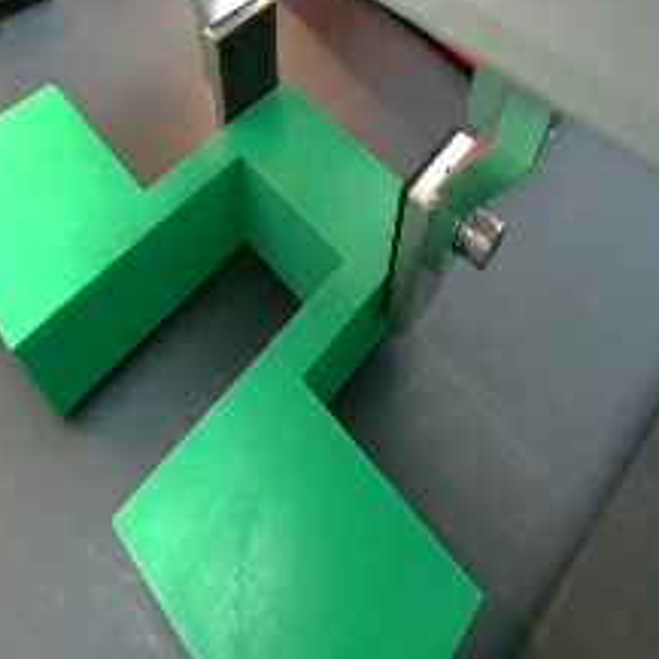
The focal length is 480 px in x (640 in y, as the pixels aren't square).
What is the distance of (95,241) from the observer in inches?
5.15

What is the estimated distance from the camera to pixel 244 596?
98 millimetres

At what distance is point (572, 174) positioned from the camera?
0.644ft

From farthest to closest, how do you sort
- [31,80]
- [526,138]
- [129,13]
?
1. [129,13]
2. [31,80]
3. [526,138]

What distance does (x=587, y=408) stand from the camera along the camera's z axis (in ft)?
0.501

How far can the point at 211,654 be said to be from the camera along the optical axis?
0.304 feet

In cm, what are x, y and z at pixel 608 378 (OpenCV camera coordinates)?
(9.0, 1.2, 15.8)

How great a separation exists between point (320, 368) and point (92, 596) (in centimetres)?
7.2

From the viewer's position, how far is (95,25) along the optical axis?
0.210 metres

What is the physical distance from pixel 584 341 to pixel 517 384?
0.095 feet

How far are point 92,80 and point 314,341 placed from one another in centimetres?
14.6

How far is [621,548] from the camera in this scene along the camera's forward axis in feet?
0.394

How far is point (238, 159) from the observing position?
5.90 inches

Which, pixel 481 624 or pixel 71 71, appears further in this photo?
pixel 71 71

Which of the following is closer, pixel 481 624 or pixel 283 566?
pixel 283 566

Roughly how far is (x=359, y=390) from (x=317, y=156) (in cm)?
5.8

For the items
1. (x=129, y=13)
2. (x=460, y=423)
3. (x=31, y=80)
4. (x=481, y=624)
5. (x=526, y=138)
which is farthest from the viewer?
(x=129, y=13)

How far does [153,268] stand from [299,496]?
7.3 centimetres

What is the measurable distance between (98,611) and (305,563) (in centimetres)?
5.6

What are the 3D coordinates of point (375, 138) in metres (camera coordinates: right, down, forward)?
(0.018, -0.059, 0.194)

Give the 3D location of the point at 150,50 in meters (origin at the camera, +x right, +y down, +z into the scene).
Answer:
(-0.081, -0.094, 0.205)

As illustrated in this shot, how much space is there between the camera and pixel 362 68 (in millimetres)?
212

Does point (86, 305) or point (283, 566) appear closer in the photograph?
point (283, 566)
